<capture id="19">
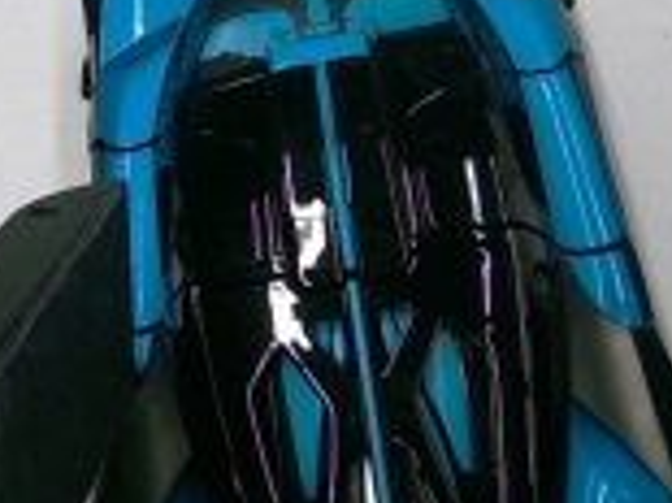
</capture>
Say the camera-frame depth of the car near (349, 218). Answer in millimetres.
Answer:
Roughly 84 mm.
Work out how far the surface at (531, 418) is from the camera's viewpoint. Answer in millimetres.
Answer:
The surface at (531, 418) sits about 95 mm away.
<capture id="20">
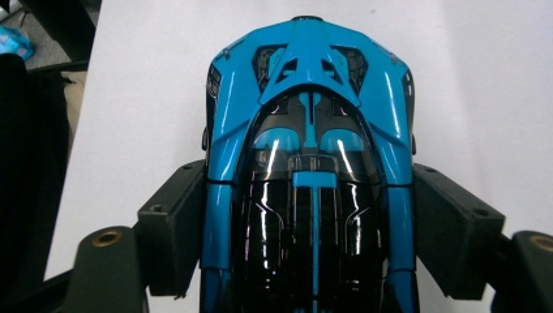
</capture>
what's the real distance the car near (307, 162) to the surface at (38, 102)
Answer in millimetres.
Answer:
Just about 264 mm.
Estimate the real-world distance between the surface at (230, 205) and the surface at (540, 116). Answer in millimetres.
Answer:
~160 mm
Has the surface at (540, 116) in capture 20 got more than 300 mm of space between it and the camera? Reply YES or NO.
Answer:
NO
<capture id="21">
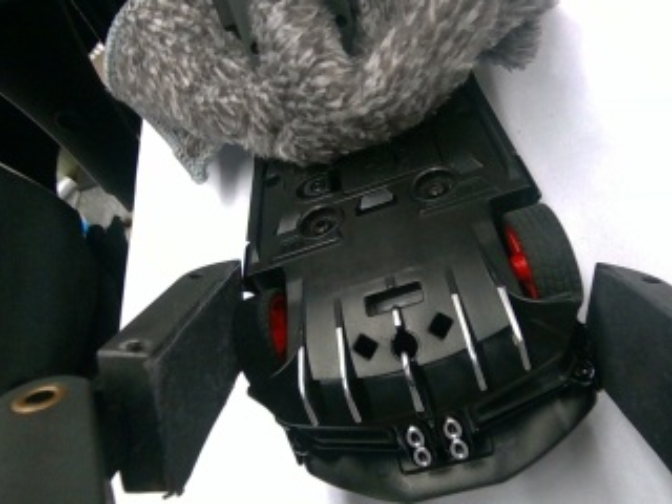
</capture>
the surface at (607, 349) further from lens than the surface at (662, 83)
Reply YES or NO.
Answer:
NO
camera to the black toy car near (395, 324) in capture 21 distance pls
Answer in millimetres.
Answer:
Maybe 79 mm.
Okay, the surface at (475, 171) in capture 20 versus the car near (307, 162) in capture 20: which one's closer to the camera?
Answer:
That's the car near (307, 162) in capture 20.
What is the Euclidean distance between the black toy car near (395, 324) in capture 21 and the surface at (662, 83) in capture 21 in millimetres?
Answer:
~124 mm
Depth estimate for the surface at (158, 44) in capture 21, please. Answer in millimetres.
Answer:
129 mm from the camera.
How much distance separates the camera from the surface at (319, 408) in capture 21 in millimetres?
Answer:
Roughly 79 mm from the viewpoint.
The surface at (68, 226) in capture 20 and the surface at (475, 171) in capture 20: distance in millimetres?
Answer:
193 mm
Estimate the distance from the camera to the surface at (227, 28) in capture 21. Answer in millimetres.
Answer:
Looks like 123 mm.
